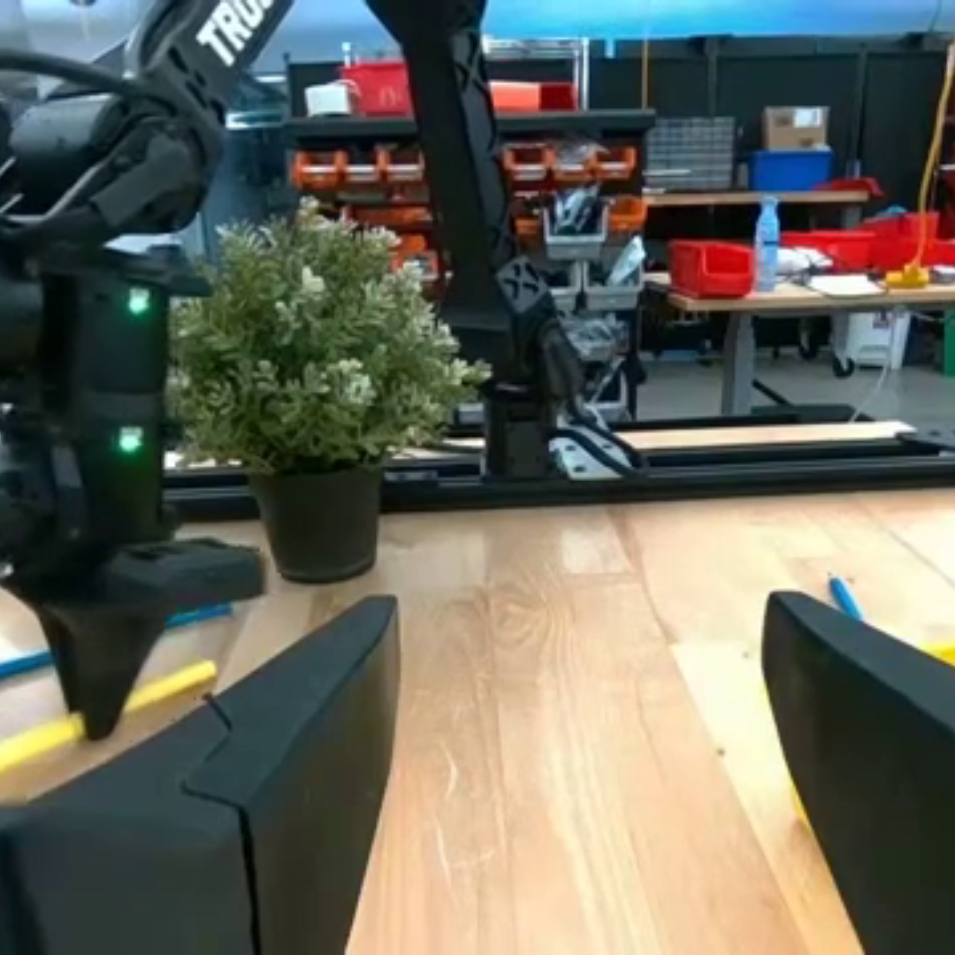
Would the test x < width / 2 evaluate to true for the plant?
yes
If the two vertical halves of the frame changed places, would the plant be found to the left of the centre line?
no
